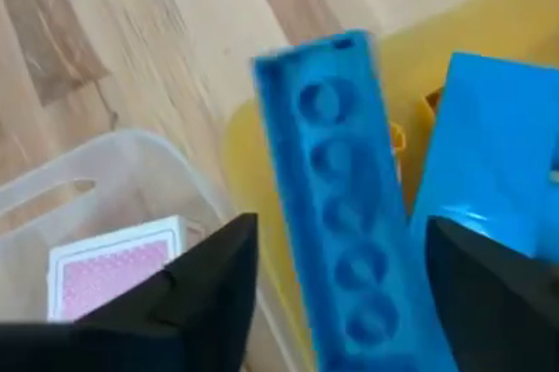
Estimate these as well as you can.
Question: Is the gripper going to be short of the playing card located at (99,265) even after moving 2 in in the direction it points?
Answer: Yes.

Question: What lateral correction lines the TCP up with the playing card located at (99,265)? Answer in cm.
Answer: 9.5 cm left.

